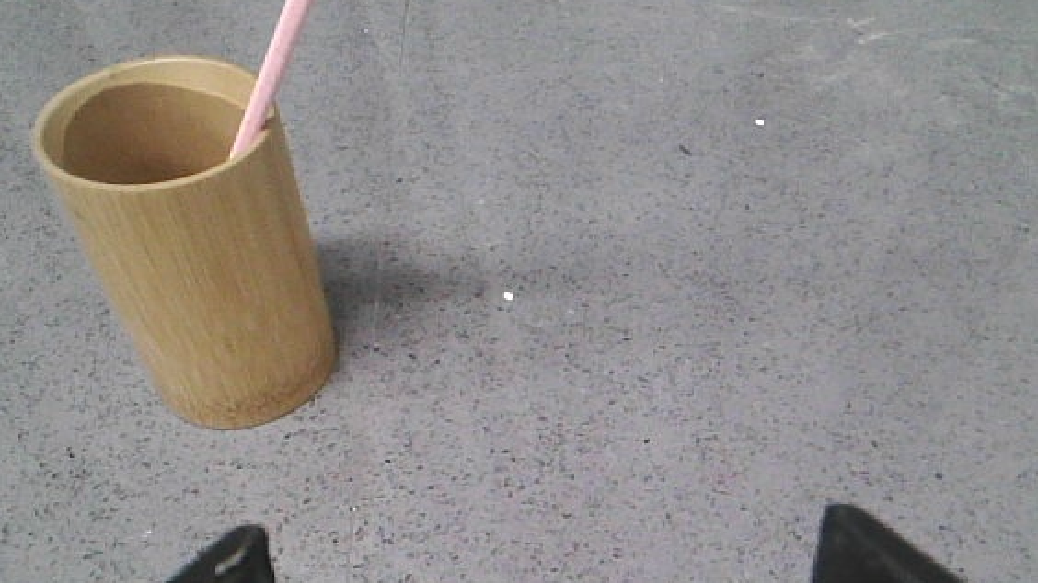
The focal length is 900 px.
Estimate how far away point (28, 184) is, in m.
0.49
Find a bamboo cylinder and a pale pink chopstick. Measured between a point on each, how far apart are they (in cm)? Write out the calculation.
Bamboo cylinder: pixel (196, 238), depth ≈ 30.3 cm
Pale pink chopstick: pixel (264, 94), depth ≈ 29.8 cm
Gap across the image ≈ 5.2 cm
Depth gap = 30.3 - 29.8 = 0.5 cm
Distance = √(gap across the image² + depth gap²) = √(5.2² + 0.5²) = 5.2 cm
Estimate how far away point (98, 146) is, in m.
0.34
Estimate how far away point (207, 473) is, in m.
0.37
